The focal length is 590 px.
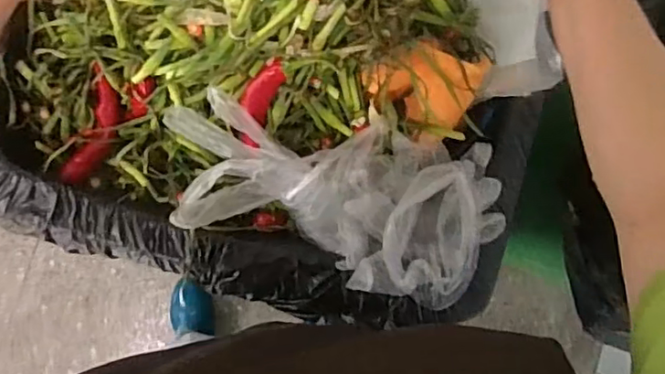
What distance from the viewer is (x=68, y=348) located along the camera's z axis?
130.8 cm

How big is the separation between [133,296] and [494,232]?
1.065m

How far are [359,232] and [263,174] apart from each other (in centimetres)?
9.4

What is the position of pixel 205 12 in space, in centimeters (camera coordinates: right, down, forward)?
(-9.1, -12.5, 42.4)

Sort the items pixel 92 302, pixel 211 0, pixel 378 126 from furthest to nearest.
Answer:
pixel 92 302
pixel 378 126
pixel 211 0

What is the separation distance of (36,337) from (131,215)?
3.334 ft

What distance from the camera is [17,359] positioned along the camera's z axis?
1293 mm

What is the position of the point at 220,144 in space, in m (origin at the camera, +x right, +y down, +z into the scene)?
(-0.085, -0.032, 0.448)

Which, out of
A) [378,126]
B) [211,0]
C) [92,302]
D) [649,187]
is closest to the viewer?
[649,187]

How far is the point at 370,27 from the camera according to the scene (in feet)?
1.346

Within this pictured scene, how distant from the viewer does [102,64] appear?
469 millimetres

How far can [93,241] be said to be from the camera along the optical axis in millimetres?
472

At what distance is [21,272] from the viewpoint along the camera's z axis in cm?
129.2

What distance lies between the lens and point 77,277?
1.302m

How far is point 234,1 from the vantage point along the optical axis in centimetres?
42.3

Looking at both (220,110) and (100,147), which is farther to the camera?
(100,147)

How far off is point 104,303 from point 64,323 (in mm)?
94

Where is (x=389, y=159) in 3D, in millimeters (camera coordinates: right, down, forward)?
(48, -23, 494)

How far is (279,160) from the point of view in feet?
1.457

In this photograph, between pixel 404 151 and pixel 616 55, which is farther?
pixel 404 151

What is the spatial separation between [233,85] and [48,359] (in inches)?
43.33

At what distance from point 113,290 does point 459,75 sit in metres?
1.114

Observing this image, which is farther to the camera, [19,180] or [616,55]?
[19,180]
